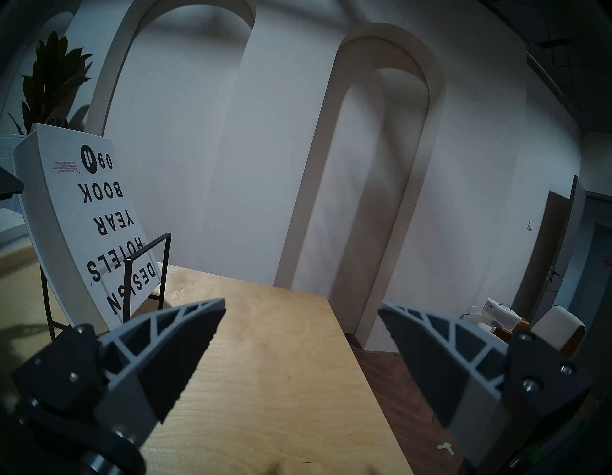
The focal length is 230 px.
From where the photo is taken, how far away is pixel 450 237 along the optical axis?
1620 mm

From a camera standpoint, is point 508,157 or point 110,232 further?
point 508,157

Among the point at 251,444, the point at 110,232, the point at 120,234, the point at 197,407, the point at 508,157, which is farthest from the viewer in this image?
the point at 508,157

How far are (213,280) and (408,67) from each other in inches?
74.05

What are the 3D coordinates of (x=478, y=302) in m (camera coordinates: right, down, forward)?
(1.697, 0.631, 2.036)

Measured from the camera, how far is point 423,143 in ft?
5.103

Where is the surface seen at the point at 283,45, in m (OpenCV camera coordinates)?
(-0.108, -1.053, 1.156)

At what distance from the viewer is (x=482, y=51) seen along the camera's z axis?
133.9 centimetres

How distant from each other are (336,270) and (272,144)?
990 mm

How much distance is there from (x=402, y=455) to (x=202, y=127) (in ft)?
5.341

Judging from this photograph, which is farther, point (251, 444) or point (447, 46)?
point (447, 46)

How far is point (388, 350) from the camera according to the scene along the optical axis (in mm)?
1737

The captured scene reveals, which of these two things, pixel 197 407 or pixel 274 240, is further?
pixel 274 240

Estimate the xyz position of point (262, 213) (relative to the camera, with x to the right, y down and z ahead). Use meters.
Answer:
(-0.235, -0.133, 1.354)

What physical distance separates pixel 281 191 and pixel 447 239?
1.249m

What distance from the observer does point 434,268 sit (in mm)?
1654

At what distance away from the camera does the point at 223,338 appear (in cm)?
34.6

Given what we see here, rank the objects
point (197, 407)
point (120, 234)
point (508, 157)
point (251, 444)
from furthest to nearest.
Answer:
point (508, 157), point (120, 234), point (197, 407), point (251, 444)

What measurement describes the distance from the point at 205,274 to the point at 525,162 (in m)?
2.819

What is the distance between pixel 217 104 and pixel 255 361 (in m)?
1.482

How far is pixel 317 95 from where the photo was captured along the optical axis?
1.251 meters

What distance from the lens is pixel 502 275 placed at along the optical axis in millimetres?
2059

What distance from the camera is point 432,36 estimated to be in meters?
1.264
